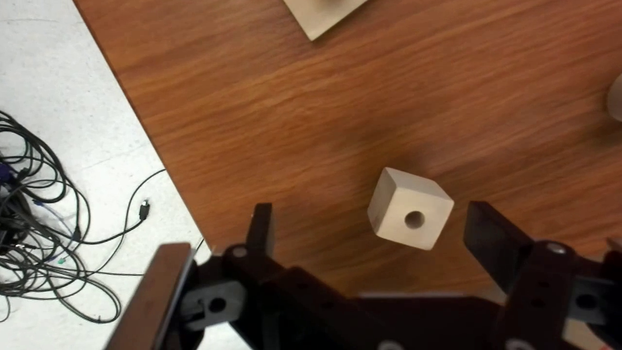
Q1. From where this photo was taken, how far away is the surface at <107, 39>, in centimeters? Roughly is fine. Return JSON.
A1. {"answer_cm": 17}

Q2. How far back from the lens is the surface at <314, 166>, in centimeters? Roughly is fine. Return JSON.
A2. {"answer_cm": 19}

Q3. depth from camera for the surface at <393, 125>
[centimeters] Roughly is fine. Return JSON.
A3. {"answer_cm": 18}

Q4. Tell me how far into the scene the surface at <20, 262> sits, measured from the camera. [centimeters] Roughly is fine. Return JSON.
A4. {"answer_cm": 109}

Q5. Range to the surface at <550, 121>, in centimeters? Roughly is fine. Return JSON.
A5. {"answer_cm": 18}

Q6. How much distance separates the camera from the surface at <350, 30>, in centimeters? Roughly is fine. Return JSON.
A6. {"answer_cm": 17}

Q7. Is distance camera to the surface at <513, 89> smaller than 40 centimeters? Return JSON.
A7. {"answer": true}

